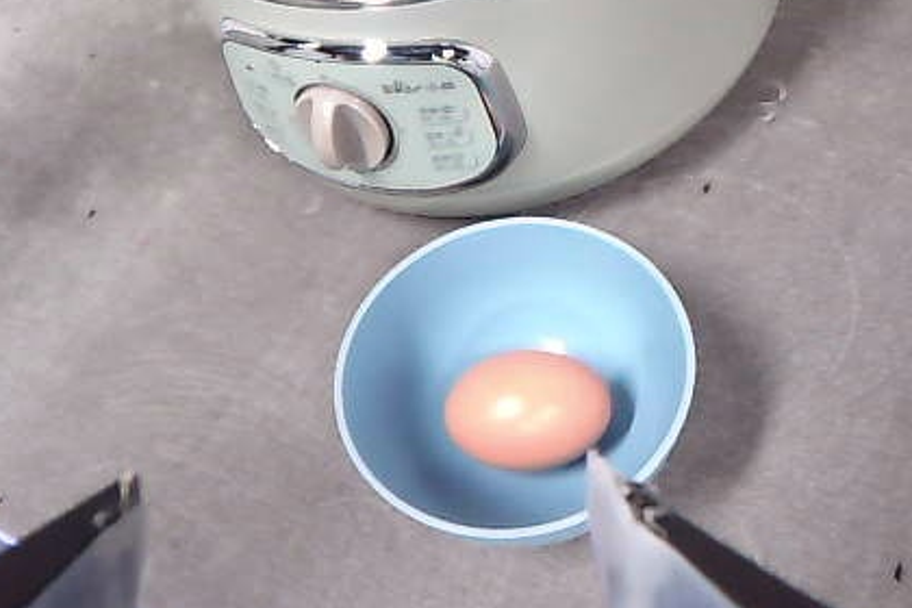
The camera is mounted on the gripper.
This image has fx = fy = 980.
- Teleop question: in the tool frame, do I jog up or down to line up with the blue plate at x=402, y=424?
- To aim directly at the blue plate at x=402, y=424, the end effector must shift, in its own frame, down.
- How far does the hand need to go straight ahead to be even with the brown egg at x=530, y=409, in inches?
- Something like 7.3 in.
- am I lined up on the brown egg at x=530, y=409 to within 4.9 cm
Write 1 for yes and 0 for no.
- 0
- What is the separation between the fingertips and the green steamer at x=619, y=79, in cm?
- I estimate 25.8 cm.
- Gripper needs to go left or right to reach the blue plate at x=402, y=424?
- My answer: right.
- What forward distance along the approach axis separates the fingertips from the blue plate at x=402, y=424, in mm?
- Around 204 mm to go.
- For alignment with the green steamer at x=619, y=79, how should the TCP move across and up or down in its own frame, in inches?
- Move 3.5 in to the right and 0.9 in up.
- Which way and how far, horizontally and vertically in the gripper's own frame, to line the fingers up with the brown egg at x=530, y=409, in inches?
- To center the brown egg at x=530, y=409 on the tool axis, the gripper moves 2.1 in to the right and 3.1 in down.
